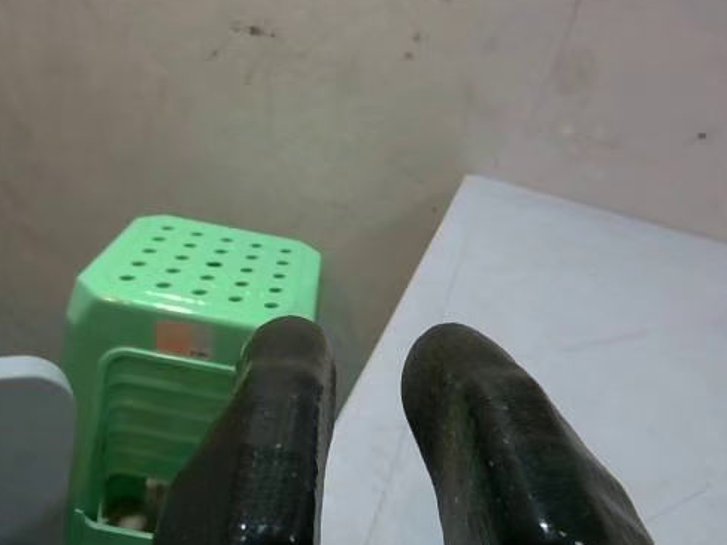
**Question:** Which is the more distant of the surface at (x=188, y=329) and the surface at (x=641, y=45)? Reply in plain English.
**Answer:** My answer is the surface at (x=641, y=45).

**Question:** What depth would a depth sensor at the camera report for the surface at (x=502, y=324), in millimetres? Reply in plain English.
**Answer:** That's 395 mm.

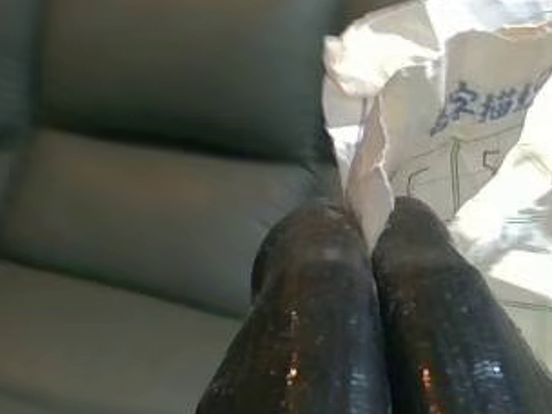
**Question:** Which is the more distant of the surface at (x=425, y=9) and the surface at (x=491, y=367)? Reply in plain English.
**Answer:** My answer is the surface at (x=425, y=9).

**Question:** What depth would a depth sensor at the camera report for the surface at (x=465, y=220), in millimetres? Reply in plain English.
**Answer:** That's 131 mm.

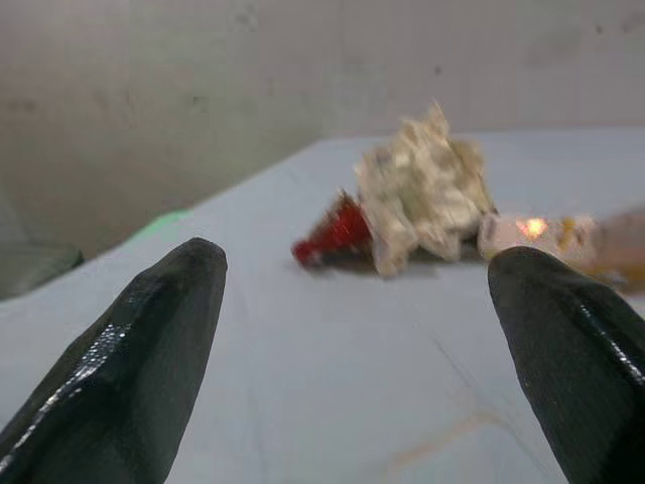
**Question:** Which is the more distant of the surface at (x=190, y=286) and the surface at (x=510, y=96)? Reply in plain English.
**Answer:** My answer is the surface at (x=510, y=96).

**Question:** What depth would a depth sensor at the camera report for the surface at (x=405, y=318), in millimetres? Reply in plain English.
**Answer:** That's 275 mm.

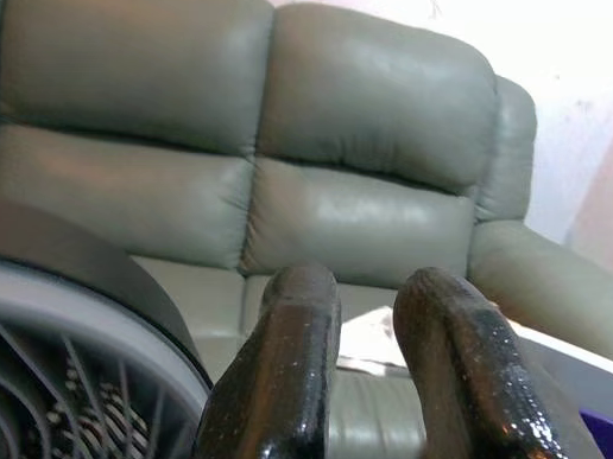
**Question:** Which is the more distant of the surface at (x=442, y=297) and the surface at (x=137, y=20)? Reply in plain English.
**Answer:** My answer is the surface at (x=137, y=20).

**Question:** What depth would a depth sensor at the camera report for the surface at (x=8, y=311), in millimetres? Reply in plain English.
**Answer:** That's 197 mm.

